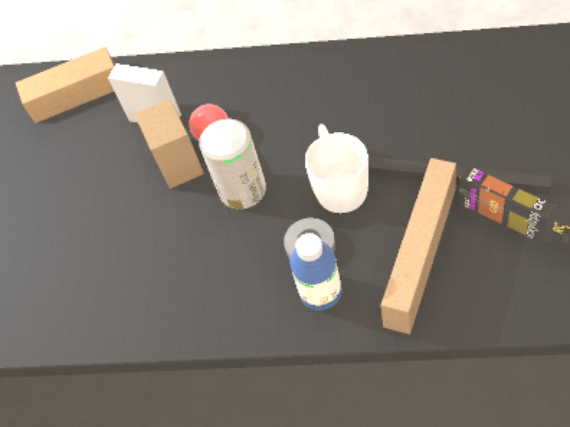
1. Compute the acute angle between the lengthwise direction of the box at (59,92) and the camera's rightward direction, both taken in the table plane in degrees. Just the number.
23
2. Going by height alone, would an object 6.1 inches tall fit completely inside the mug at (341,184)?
No.
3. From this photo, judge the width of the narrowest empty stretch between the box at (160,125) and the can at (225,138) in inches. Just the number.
1.3
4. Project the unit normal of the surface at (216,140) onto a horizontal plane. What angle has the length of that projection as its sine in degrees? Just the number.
0
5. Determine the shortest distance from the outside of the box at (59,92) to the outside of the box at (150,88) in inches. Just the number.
1.9
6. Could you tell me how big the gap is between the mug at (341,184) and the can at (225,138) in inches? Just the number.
2.6
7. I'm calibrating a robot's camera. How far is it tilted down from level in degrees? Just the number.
56
